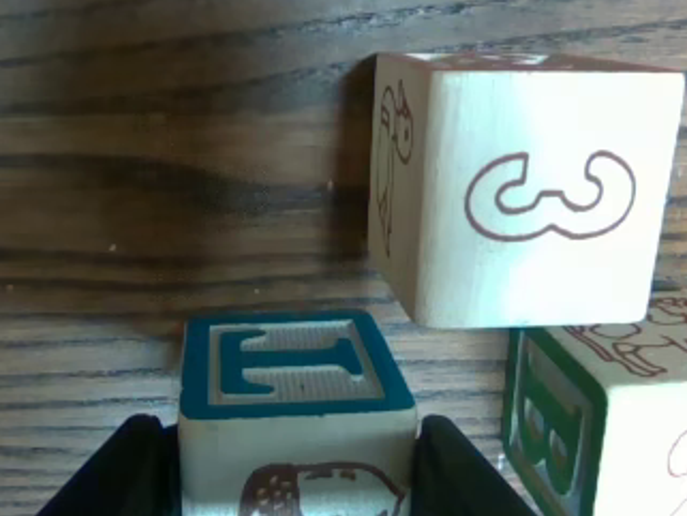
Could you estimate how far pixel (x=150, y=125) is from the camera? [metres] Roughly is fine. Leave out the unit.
0.10

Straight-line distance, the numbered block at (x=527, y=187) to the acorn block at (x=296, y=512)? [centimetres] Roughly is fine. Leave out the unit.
5

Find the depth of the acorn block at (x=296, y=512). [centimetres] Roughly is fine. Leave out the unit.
9

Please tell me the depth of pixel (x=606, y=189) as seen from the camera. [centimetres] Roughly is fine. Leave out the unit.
8

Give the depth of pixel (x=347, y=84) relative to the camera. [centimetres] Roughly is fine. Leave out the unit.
10

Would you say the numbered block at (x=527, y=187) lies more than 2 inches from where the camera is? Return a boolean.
True

